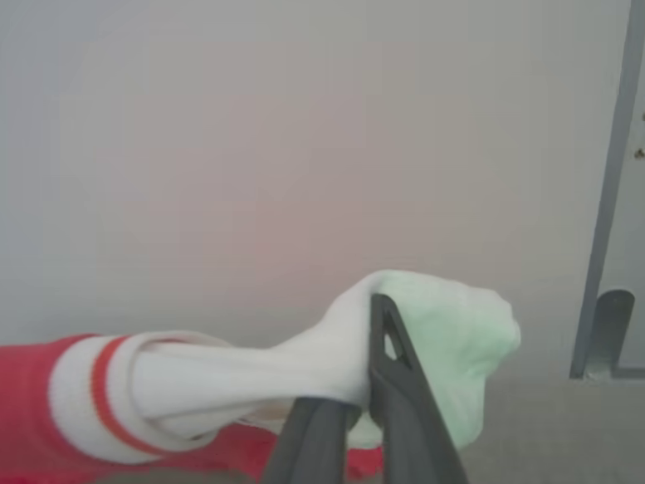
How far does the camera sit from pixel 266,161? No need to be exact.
Roughly 41 cm.
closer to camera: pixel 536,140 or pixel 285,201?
Pixel 536,140 is closer.
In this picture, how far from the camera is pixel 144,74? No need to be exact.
It's about 39 cm away.
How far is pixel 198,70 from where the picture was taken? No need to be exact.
It's about 37 cm away.
